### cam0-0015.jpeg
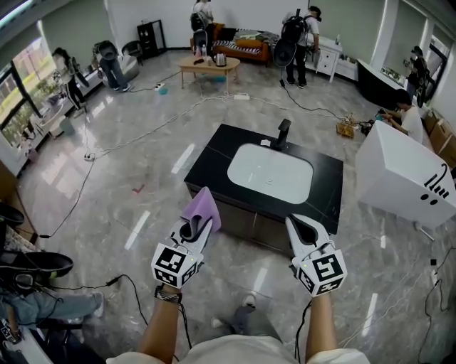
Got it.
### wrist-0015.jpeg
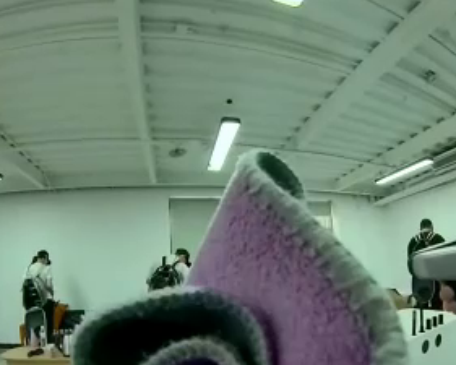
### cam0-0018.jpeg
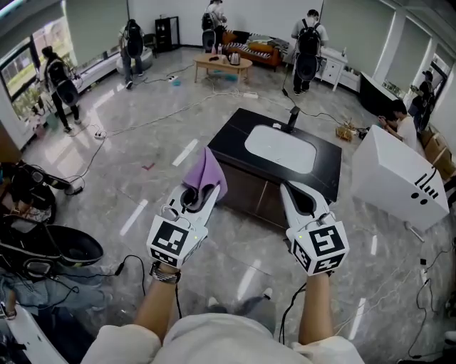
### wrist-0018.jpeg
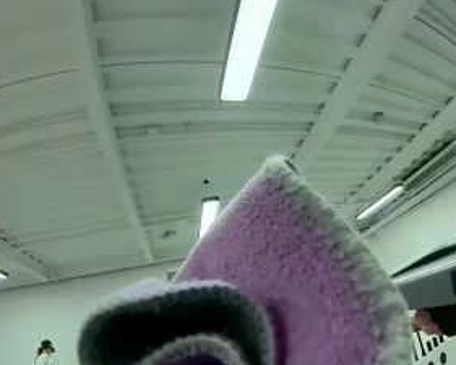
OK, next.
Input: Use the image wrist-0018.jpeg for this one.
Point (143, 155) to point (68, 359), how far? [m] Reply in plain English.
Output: The actual distance between point (143, 155) and point (68, 359) is close to 3.67 meters.
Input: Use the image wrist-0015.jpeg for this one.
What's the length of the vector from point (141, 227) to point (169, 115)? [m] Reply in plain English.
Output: distance from point (141, 227) to point (169, 115) is roughly 2.14 meters
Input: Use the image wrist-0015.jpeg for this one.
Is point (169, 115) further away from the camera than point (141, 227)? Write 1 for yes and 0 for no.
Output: 0
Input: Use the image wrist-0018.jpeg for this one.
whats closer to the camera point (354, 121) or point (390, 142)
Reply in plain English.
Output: Checking point (354, 121) against point (390, 142), the one with less depth is point (354, 121).
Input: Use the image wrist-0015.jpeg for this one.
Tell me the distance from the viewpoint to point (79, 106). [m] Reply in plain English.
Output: The range from the camera to point (79, 106) is 2.47 meters.
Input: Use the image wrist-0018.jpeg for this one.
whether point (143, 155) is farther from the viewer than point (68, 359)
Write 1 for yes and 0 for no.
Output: 0
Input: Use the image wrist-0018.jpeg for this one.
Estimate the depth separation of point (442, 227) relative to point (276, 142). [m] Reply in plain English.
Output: Along the optical axis, point (442, 227) is offset behind point (276, 142) by 0.96 meters.
